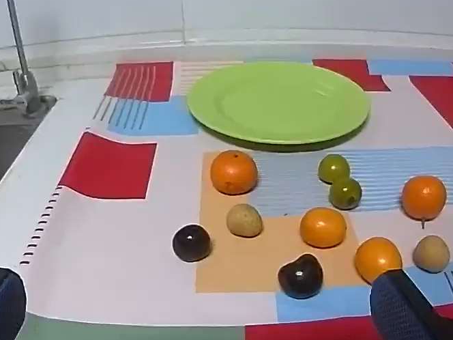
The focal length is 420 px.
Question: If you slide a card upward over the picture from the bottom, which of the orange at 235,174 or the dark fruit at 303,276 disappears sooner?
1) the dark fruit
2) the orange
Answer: 1)

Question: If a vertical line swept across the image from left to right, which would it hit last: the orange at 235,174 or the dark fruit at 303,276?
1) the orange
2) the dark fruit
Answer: 2)

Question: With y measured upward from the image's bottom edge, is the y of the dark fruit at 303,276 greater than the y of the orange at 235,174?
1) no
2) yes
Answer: 1)

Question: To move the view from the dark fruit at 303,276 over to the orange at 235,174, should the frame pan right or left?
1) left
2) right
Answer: 1)

